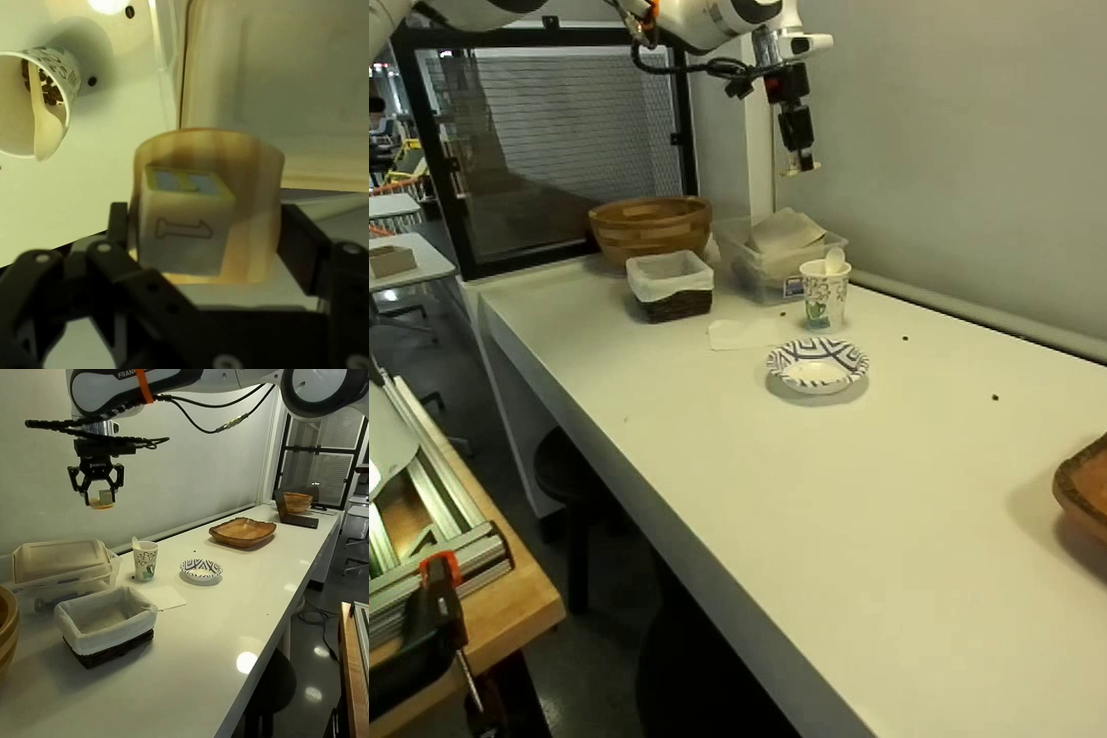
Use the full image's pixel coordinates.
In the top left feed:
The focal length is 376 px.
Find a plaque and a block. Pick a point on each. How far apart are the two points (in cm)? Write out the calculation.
Plaque: pixel (255, 220), depth ~ 15.9 cm
Block: pixel (183, 230), depth ~ 13.9 cm
Offset across the image ~ 3.3 cm
Depth offset = 15.9 - 13.9 = 2.0 cm
Total distance = sqrt(offset across the image**2 + depth offset**2) = sqrt(3.3**2 + 2.0**2) = 3.9 cm
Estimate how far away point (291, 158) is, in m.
0.267
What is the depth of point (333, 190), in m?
0.299
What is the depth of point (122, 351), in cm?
10.3
